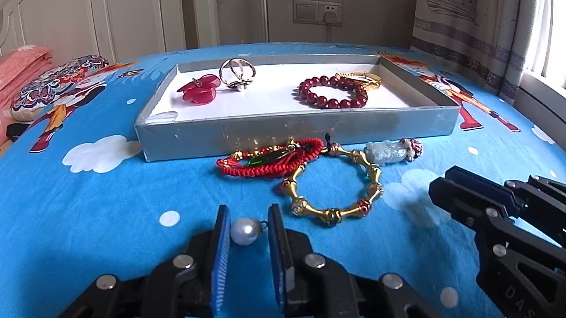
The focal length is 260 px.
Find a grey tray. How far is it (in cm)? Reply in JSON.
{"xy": [291, 130], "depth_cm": 18.4}
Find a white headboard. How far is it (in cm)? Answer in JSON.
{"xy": [105, 3], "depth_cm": 76.3}
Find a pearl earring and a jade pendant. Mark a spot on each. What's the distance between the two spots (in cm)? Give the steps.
Pearl earring: pixel (243, 231), depth ≈ 12.1 cm
Jade pendant: pixel (393, 151), depth ≈ 16.8 cm
Gap across the image ≈ 11.6 cm
Depth gap = 16.8 - 12.1 = 4.7 cm
Total distance = √(gap across the image² + depth gap²) = √(11.6² + 4.7²) = 12.5 cm
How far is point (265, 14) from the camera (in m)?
0.730
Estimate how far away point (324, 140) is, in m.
0.191
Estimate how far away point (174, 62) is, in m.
0.435
